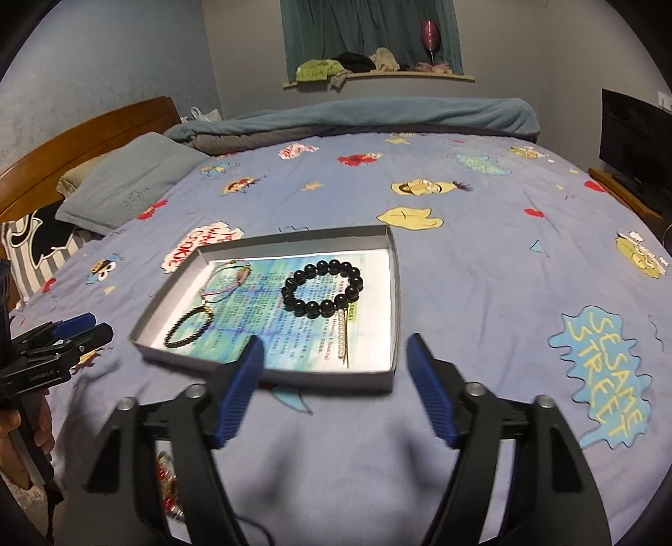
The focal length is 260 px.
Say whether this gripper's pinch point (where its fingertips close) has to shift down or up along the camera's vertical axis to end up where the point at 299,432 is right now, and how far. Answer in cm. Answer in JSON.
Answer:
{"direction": "down", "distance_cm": 7.9}

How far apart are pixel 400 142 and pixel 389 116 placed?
9.53 inches

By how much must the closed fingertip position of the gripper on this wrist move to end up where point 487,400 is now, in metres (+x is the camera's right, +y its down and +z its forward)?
(0.046, 0.002, -0.068)

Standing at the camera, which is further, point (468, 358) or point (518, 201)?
point (518, 201)

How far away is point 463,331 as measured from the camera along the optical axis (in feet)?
0.678

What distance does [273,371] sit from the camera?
0.181 m

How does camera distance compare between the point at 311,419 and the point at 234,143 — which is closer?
the point at 311,419

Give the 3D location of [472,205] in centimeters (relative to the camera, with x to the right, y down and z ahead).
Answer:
(23.7, -11.9, 38.1)

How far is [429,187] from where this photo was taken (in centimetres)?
45.4

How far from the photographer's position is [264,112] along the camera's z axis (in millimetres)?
1233

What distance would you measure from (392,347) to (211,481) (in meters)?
0.186

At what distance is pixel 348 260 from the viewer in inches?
12.39

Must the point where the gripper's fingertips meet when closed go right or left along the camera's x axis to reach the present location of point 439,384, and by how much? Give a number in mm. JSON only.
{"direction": "right", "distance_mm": 34}

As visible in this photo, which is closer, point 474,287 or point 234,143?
point 474,287

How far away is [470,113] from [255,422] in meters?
1.178

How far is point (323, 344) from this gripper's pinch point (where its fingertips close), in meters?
0.104

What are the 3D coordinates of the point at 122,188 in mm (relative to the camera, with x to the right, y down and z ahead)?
(-775, -321, 673)

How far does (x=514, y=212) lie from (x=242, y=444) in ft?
1.576

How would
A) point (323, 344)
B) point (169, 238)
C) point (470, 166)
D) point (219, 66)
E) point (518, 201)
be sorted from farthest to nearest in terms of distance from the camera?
point (219, 66) → point (470, 166) → point (169, 238) → point (518, 201) → point (323, 344)

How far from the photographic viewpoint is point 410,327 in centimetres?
22.3

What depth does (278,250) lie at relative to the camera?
13.62 inches

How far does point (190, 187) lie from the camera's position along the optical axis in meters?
0.743

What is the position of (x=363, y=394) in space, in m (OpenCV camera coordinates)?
(0.023, 0.091, 0.182)

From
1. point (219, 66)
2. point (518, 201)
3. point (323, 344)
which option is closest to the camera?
point (323, 344)

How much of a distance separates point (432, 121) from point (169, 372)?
3.701ft

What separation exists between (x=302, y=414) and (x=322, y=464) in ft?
0.149

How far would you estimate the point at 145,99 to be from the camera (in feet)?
3.467
